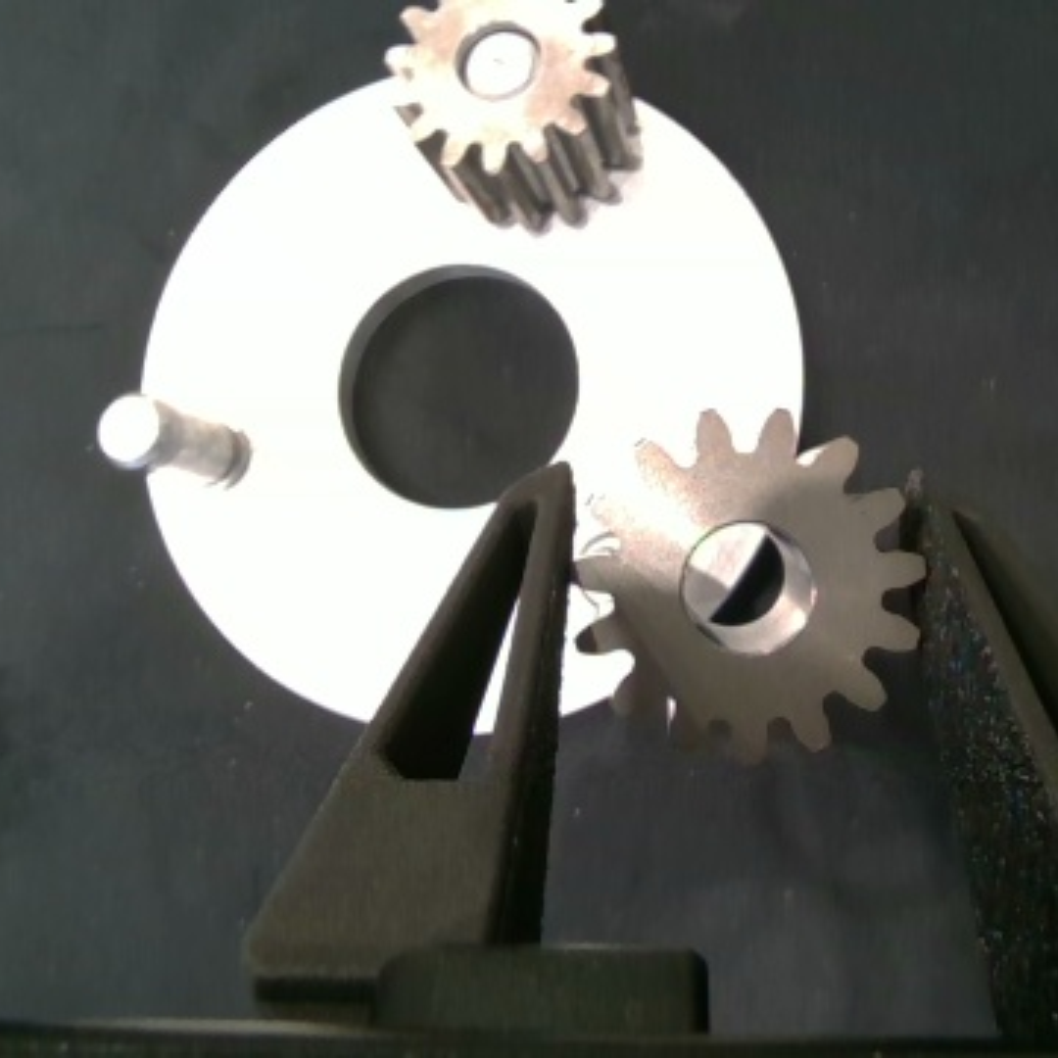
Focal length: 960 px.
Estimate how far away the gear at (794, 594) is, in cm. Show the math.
Real size: about 3.6 cm
Edge pixels: (617, 542), (918, 632)
Size in the image = sqrt((918 - 617)^2 + (632 - 542)^2) = 314 px
Distance from the camera = focal length * real size / size in the image = 960 * 3.6 / 314 = 11.0 cm
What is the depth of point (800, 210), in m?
0.196
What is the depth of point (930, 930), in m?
0.180
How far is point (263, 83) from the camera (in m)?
0.213
